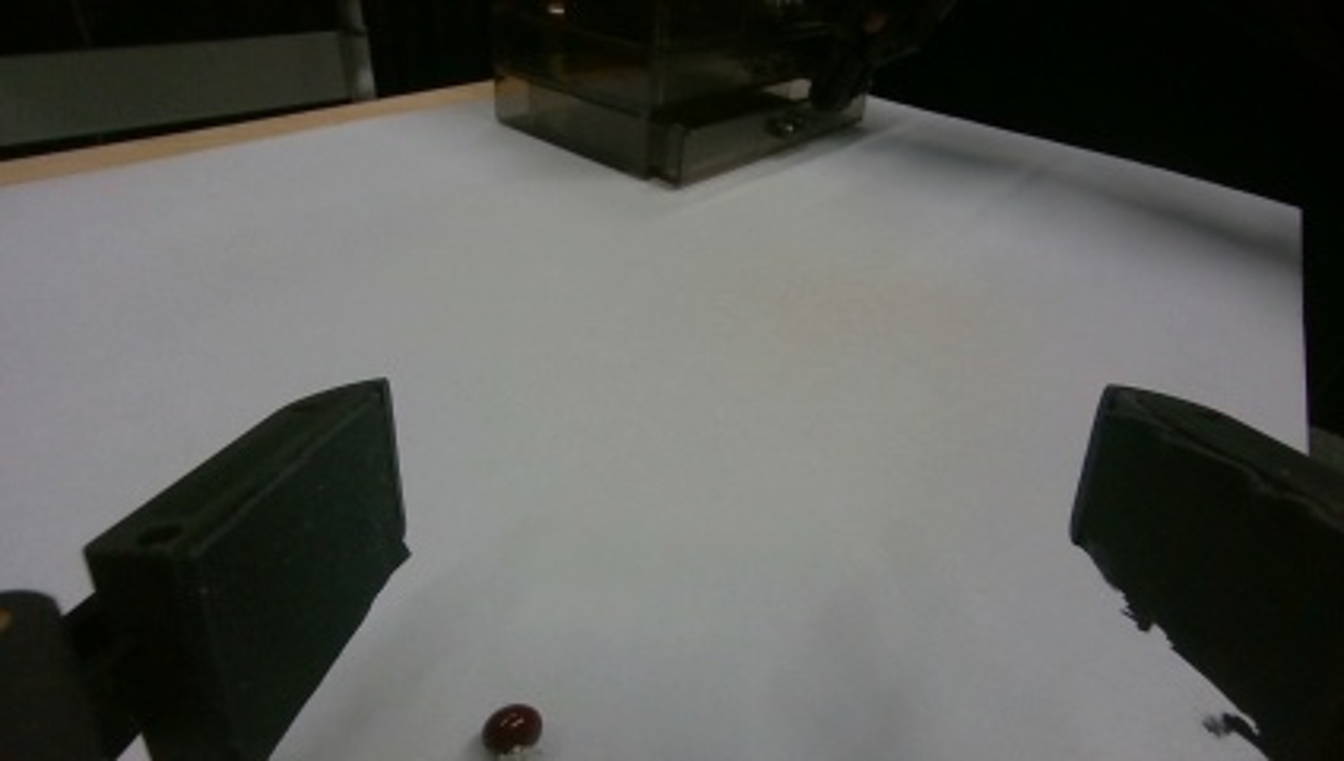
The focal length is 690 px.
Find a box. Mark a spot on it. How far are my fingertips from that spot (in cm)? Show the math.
Where the fingertips would meet: at (730, 426), depth ≈ 11.4 cm
Box: at (683, 96), depth ≈ 38.9 cm
Forward = object depth - fingertip depth = 38.9 - 11.4 = 27.5 cm
Right of the fingertips ≈ -0.4 cm
Down from the fingertips ≈ -16.9 cm
Total distance = sqrt(forward^2 + right^2 + down^2) = sqrt(27.5^2 + (-0.4)^2 + (-16.9)^2) = 32.3 cm
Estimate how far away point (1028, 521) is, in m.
0.204
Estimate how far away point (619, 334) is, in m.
0.264
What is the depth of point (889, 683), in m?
0.159
